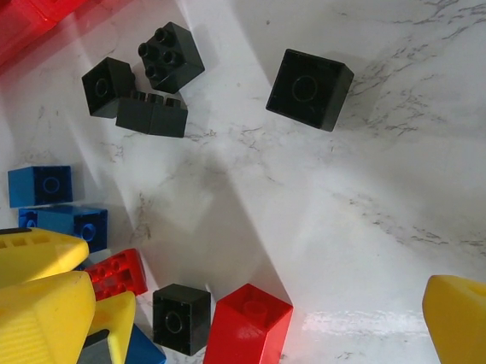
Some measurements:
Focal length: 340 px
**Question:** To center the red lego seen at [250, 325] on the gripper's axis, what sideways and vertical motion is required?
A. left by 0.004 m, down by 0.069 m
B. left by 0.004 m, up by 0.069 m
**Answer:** A. left by 0.004 m, down by 0.069 m

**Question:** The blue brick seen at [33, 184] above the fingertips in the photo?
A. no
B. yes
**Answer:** B. yes

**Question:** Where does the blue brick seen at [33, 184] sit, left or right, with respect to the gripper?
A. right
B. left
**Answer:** B. left

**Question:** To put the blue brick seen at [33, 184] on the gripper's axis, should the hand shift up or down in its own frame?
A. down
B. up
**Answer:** A. down

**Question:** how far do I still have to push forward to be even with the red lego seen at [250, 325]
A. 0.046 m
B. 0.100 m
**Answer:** A. 0.046 m

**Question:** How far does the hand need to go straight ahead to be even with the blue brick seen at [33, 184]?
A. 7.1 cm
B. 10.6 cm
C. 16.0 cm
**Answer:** C. 16.0 cm

